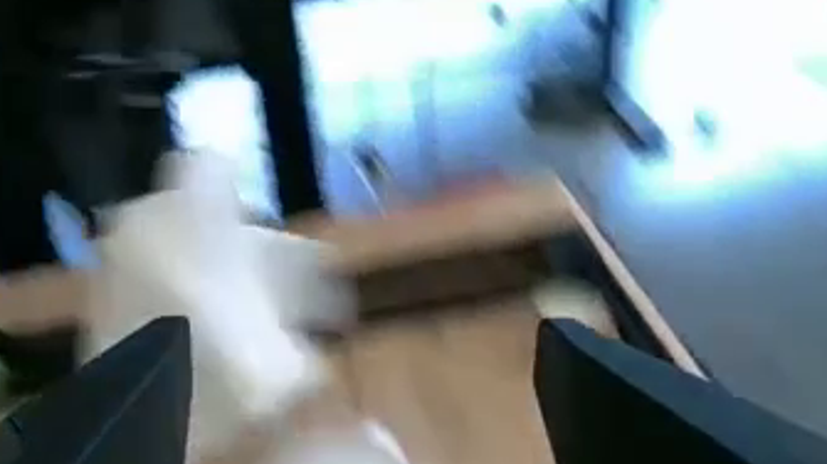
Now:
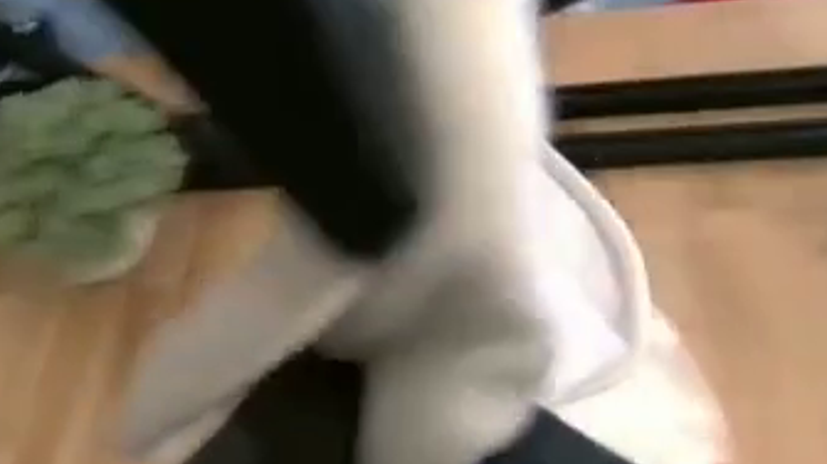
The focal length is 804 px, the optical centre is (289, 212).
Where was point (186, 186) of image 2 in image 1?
[7, 391]
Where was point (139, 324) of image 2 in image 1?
out of view
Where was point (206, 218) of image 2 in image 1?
hidden
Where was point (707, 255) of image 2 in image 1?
[431, 385]
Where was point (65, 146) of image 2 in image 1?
out of view
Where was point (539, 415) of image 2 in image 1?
on the gripper
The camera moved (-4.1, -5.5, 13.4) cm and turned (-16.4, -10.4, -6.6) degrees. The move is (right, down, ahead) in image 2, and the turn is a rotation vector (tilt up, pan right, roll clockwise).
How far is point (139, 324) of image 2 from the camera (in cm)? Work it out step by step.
Match in image 1: out of view, so can't triangulate
Depth by eye ≈ 57.6 cm
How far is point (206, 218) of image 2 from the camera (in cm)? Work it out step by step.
Match in image 1: hidden, so can't triangulate
Depth by eye ≈ 63.2 cm
